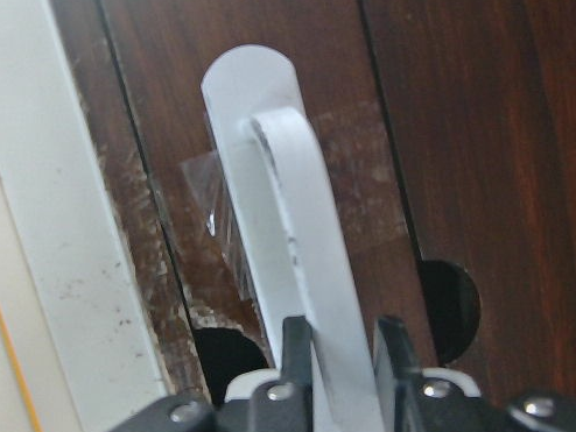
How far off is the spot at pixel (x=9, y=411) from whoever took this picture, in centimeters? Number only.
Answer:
16.8
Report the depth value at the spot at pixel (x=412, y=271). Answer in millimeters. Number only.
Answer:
188
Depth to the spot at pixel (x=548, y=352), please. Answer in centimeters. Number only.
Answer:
20.4
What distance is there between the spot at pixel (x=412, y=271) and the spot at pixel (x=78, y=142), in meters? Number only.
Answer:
0.116
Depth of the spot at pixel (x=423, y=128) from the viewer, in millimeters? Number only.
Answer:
186
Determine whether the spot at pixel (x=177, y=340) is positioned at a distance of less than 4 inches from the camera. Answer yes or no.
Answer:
No.
